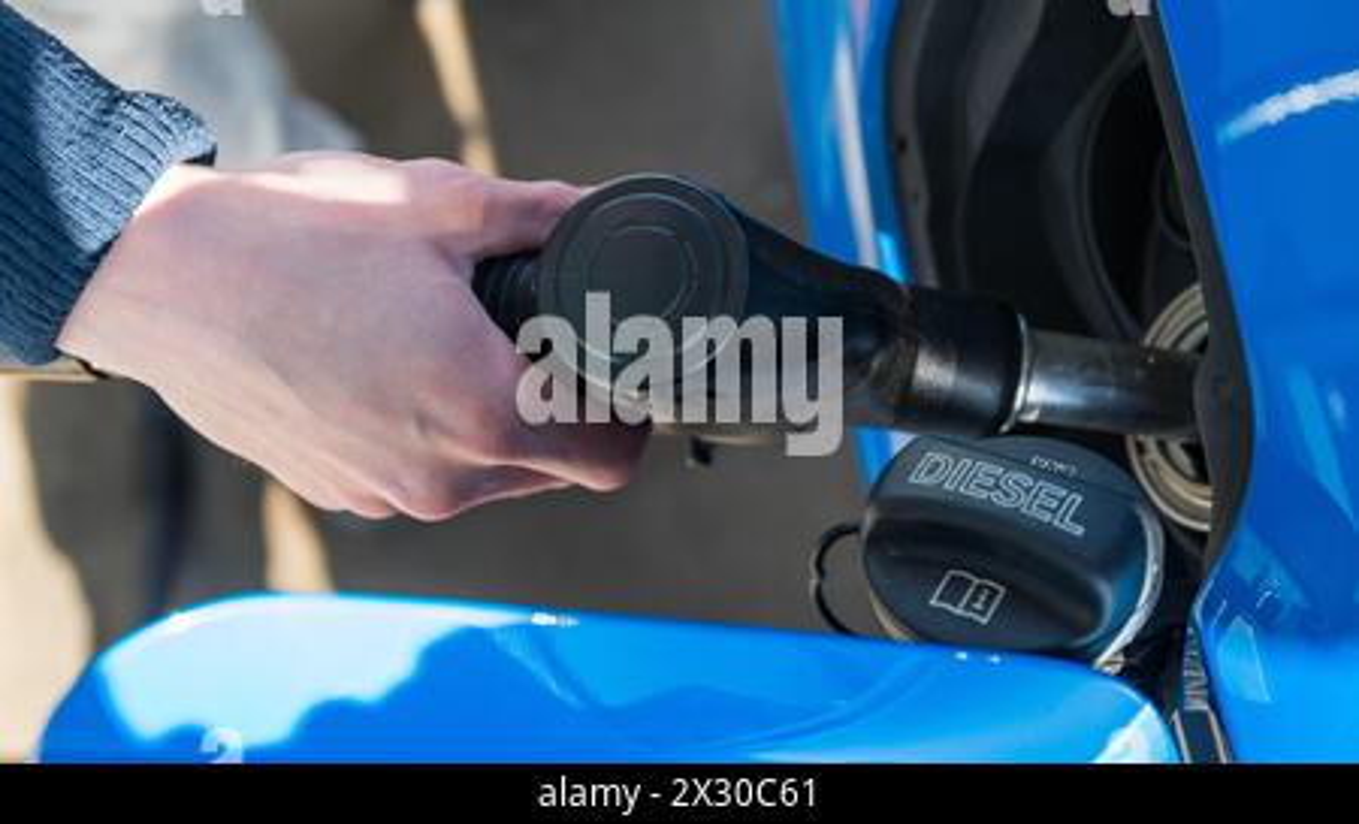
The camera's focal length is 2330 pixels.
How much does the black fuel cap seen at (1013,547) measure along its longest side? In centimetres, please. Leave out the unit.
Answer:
7.8
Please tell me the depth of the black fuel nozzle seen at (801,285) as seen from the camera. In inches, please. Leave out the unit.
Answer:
22.9
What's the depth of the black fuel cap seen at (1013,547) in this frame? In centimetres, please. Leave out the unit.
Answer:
60.1
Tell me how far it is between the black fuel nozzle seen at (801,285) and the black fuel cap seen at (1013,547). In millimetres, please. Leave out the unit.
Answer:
89
